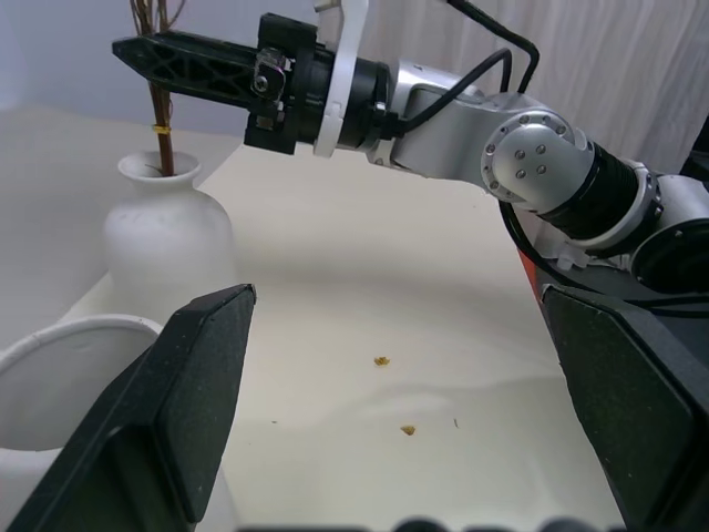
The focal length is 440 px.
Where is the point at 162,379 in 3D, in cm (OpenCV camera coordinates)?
(-2.8, 1.6, 6.2)

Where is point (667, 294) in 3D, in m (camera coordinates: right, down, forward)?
(0.214, 0.018, 0.296)

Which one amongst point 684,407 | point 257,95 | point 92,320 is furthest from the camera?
point 257,95

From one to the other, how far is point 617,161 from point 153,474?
11.69 inches

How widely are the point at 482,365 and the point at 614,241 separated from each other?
130 mm

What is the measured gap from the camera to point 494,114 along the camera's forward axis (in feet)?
0.79

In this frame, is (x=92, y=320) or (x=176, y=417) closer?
(x=176, y=417)

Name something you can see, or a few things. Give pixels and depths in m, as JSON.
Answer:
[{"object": "stems", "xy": [165, 146], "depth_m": 0.241}]

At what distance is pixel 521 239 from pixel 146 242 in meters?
0.25

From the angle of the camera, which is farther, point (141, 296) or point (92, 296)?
point (92, 296)

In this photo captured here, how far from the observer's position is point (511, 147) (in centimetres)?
24.2

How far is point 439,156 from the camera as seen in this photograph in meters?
0.26

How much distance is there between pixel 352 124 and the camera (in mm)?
242

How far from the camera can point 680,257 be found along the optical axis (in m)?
0.27

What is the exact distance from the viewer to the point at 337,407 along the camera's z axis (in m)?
0.30

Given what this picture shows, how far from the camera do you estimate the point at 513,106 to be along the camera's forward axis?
0.796 feet

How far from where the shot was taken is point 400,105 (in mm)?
241

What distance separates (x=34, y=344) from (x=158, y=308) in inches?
5.24
